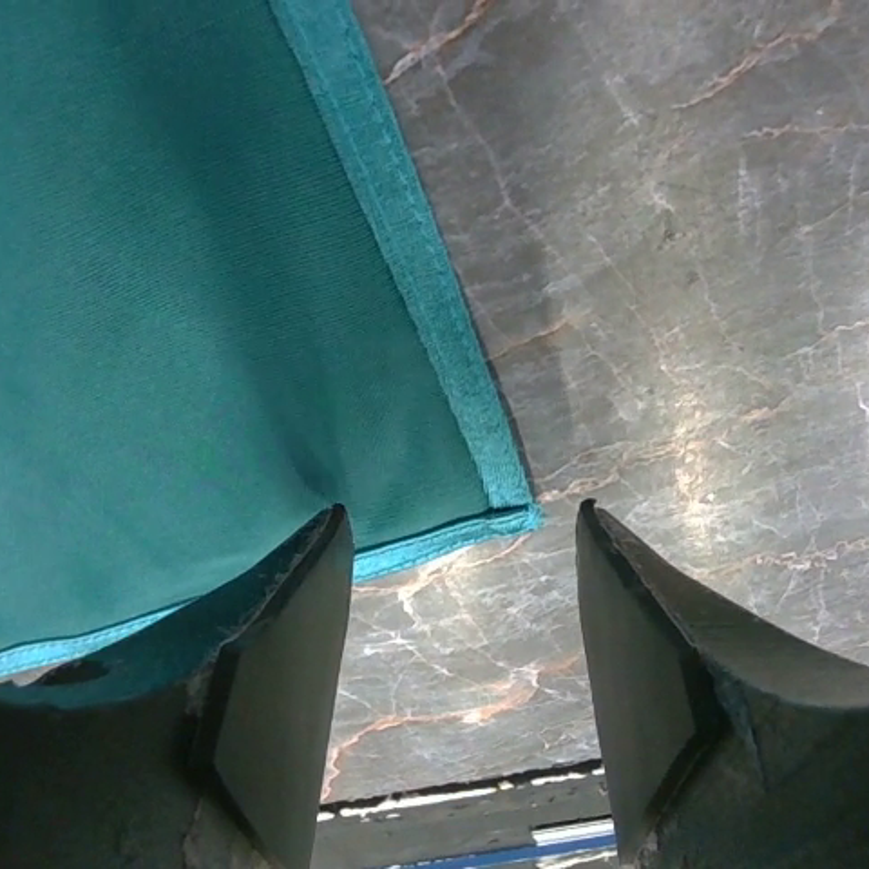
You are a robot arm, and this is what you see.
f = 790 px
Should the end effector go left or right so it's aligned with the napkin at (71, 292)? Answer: left
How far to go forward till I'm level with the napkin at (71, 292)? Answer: 10mm
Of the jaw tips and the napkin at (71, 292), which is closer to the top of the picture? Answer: the napkin at (71, 292)
